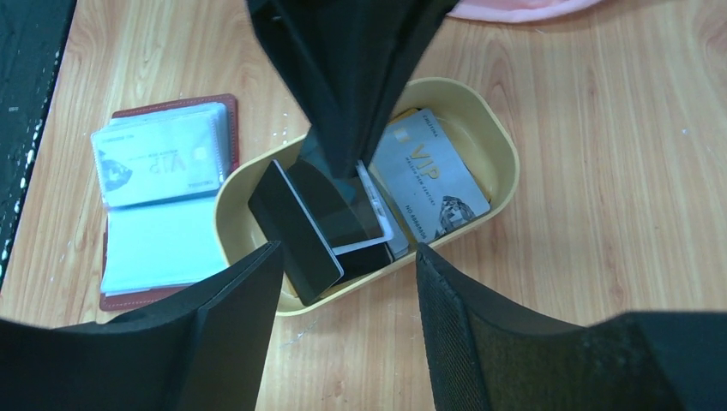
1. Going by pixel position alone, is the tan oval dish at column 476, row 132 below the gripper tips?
No.
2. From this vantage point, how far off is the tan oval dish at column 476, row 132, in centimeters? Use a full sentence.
Relative to the camera, the tan oval dish sits at a depth of 25.8 centimeters.
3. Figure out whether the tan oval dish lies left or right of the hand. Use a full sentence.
In the photo, the tan oval dish is found to the right of the gripper.
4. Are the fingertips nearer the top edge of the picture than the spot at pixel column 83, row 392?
Yes.
